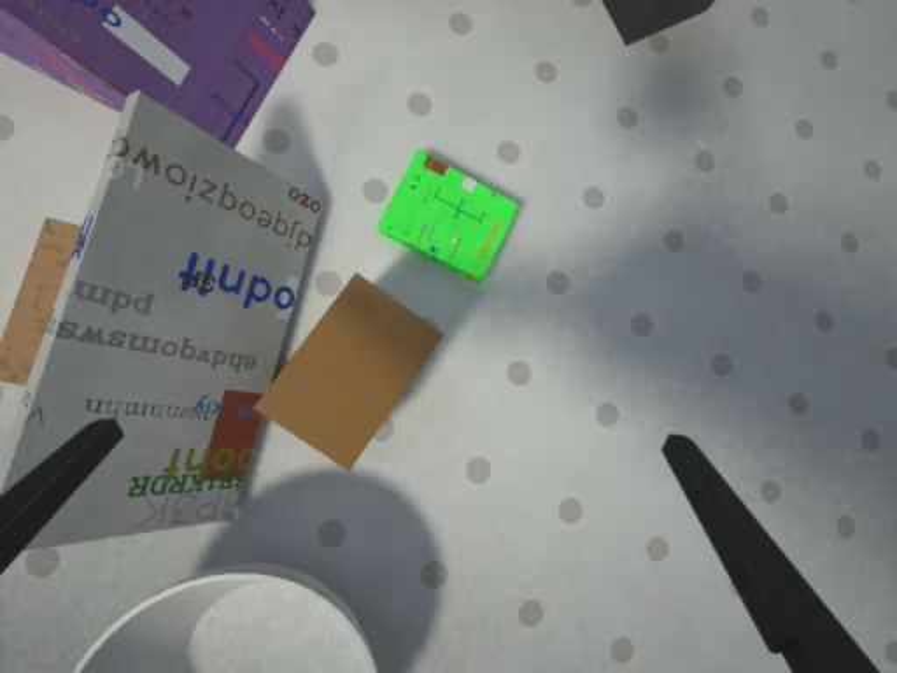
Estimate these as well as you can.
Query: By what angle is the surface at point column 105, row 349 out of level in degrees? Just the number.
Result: 48
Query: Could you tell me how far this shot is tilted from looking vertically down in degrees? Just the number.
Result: 10
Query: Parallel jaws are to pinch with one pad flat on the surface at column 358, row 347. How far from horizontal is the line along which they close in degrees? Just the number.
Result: 90
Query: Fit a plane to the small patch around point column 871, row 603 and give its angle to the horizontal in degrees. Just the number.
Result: 0
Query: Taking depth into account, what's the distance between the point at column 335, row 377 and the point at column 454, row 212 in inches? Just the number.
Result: 3.9
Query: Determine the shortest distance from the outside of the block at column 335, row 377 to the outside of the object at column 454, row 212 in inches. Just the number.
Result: 1.2
